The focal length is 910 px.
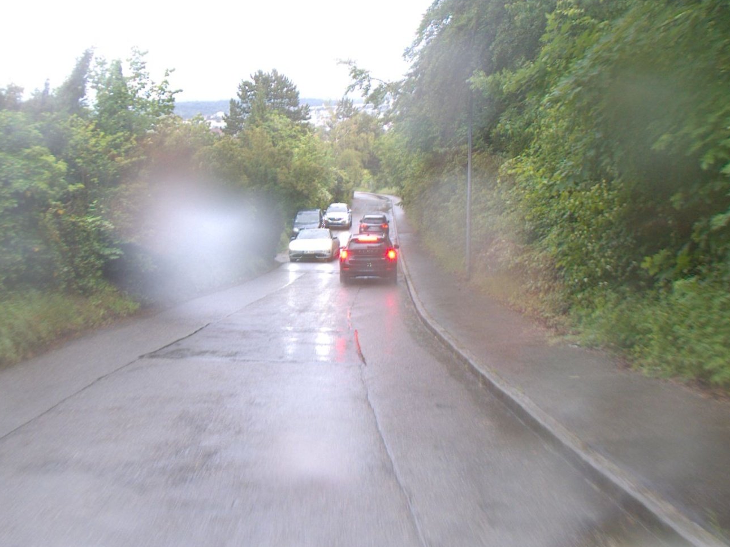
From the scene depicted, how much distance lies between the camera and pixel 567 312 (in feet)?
43.2

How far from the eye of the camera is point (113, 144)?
689 inches

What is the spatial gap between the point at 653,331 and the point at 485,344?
2.33m

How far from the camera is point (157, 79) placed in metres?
19.4

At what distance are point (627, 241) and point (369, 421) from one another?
19.1 feet

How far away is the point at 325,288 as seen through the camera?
24.0m

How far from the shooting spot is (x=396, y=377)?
388 inches

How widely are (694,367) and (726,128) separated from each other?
6.95 feet

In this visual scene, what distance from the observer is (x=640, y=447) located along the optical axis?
20.1 feet

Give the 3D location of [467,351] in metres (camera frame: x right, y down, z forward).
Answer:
(1.26, 0.91, 11.32)

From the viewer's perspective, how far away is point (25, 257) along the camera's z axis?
1177cm

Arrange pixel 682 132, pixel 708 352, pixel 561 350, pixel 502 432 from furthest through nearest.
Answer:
pixel 561 350, pixel 682 132, pixel 708 352, pixel 502 432

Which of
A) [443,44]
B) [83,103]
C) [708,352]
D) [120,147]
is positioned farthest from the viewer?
[443,44]

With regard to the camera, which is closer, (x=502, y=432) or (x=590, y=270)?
(x=502, y=432)

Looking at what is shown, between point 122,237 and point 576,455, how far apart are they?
1127 cm

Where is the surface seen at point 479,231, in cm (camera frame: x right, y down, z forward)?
(315, -109, 2534)

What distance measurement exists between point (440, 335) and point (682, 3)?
6409 millimetres

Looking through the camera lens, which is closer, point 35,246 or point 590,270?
point 35,246

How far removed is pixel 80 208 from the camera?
1679 cm

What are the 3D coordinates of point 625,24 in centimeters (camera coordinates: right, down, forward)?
(290, -265, 1028)

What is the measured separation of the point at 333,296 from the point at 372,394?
12461mm

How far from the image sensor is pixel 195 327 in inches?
539

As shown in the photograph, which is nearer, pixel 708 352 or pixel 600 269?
pixel 708 352
